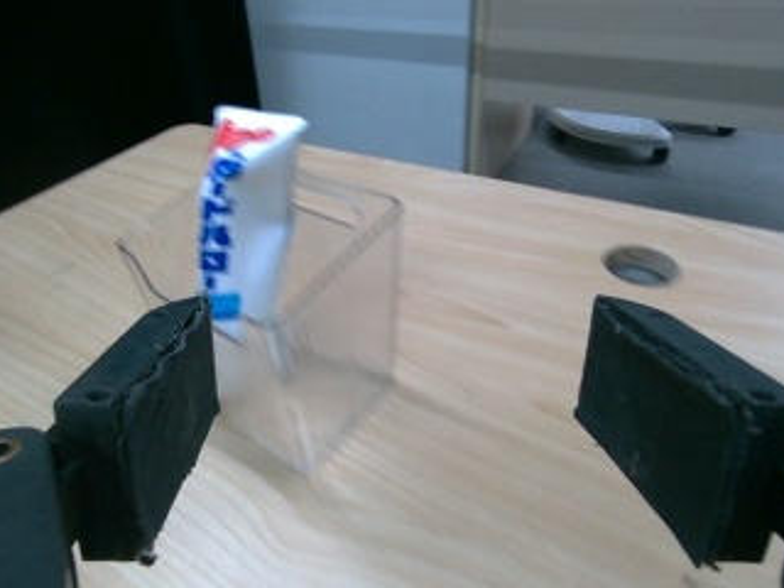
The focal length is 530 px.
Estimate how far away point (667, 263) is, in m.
0.38
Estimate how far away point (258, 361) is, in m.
0.22
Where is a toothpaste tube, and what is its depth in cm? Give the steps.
Pixel: (248, 177)
Opposite edges: (202, 216), (289, 228)
Size in the image = √((289 − 202)² + (228 − 216)²) = 88 px
Real size ≈ 3.6 cm
Distance from the camera = focal length × real size ÷ size in the image = 530 × 3.6 ÷ 88 = 21.7 cm
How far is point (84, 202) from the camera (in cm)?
52.6
